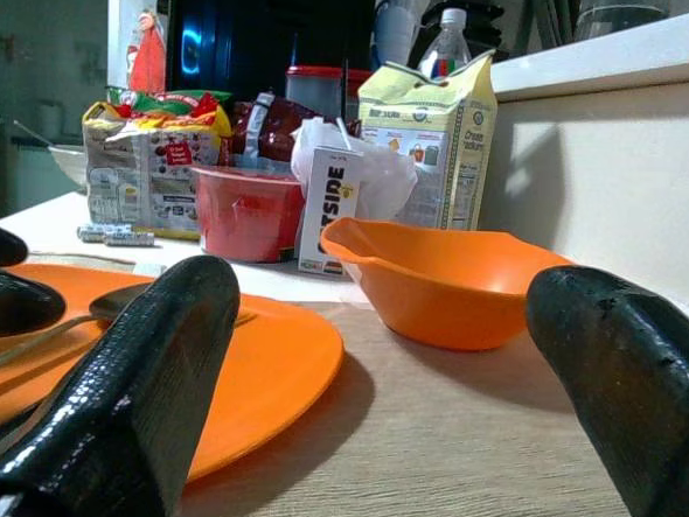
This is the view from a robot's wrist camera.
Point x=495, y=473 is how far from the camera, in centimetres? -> 17.9
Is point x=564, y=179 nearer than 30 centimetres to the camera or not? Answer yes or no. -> no
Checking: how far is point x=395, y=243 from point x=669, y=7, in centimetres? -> 40.2
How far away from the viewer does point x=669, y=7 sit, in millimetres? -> 485
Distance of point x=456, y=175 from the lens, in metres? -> 0.478
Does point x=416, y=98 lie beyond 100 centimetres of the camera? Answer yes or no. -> no
